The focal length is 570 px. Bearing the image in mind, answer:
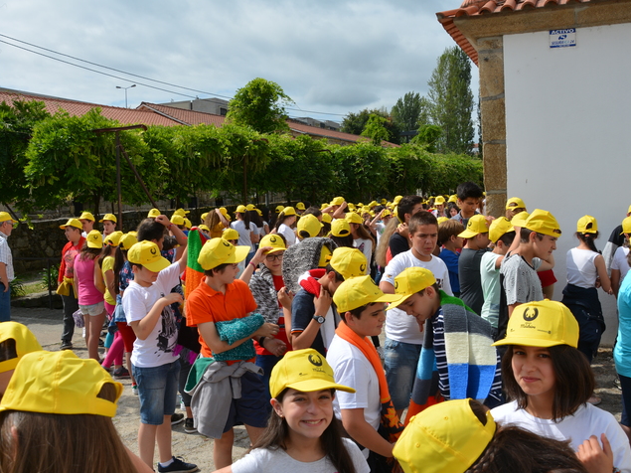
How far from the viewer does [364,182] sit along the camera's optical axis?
20803mm

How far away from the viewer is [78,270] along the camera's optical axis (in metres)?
6.88

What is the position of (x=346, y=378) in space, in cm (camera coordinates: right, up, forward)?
(15, -70, 278)

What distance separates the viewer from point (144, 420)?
393 cm

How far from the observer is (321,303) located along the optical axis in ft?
12.0

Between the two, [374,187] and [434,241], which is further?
[374,187]

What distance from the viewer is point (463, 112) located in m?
62.8

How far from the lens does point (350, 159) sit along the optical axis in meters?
20.5

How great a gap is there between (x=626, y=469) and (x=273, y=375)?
1.34 metres

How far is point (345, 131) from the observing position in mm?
77545

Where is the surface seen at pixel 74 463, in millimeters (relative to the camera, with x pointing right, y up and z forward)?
(-676, -636, 1596)

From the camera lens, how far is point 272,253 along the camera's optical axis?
444 centimetres

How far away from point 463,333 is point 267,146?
13.7 meters

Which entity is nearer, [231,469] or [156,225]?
[231,469]

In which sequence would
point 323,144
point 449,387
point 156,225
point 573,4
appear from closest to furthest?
point 449,387 < point 156,225 < point 573,4 < point 323,144

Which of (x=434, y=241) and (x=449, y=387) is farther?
(x=434, y=241)

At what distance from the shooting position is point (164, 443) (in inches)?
165

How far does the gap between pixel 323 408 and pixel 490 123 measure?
6.23 meters

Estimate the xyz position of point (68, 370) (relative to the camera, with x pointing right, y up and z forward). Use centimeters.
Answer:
(-73, -40, 169)

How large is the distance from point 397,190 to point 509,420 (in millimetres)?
23228

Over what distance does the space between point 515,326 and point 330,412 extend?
81cm

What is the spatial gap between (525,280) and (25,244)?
54.4ft

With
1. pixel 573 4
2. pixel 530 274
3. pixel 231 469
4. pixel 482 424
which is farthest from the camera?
pixel 573 4
